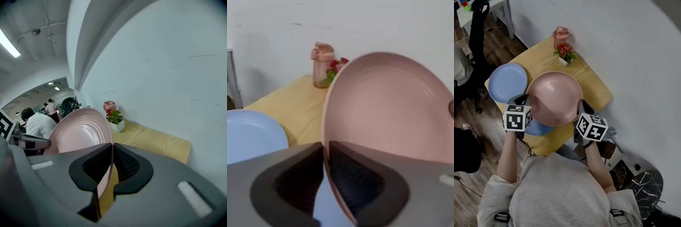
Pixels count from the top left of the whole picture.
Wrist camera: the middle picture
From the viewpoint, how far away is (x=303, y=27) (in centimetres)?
46.6

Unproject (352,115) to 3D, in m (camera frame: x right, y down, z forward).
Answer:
(0.015, 0.003, 0.162)

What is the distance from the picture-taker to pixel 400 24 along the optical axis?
0.350 meters

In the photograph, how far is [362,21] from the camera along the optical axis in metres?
0.383

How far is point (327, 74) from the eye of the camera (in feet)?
1.308

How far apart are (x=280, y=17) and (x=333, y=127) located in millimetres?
670

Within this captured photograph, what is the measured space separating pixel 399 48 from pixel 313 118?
15.08 inches

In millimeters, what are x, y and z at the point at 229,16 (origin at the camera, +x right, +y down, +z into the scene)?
(-924, -765, 581)

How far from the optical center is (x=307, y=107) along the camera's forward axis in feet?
1.310

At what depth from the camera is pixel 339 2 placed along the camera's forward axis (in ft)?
1.188

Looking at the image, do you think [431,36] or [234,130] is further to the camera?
[431,36]

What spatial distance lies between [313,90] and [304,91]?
0.124 ft

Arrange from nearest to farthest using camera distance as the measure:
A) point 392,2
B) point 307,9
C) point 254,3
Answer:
1. point 392,2
2. point 307,9
3. point 254,3

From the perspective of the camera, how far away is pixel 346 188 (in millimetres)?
101

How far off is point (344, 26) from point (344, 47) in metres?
0.088

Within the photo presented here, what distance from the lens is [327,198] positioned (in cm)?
22.3

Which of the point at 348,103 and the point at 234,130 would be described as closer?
the point at 348,103
